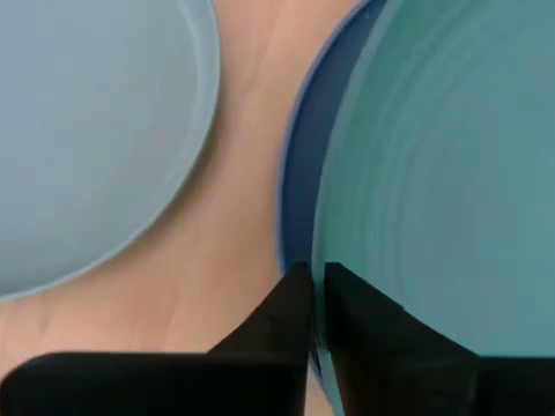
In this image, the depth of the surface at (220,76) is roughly 0.176 meters.
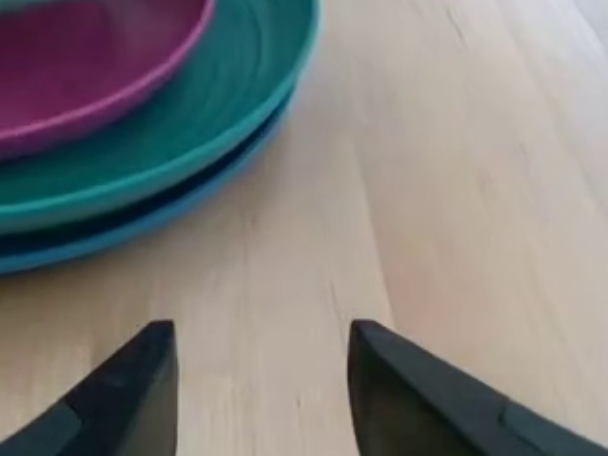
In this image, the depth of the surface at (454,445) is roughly 0.072 meters.
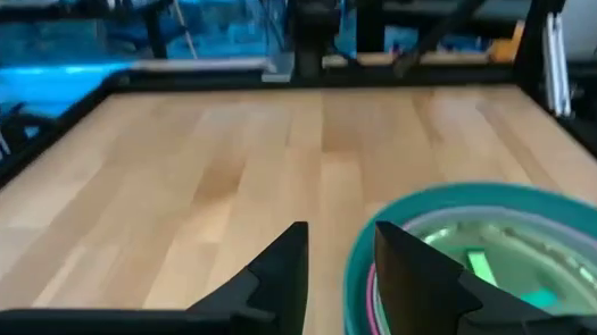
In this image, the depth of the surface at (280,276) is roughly 0.070 meters.
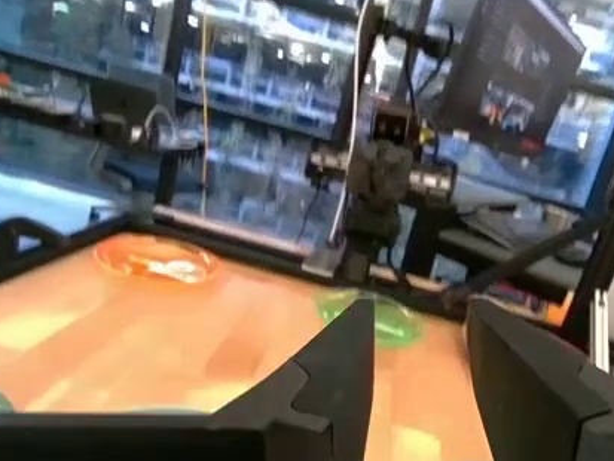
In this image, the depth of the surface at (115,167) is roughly 2.932 meters.
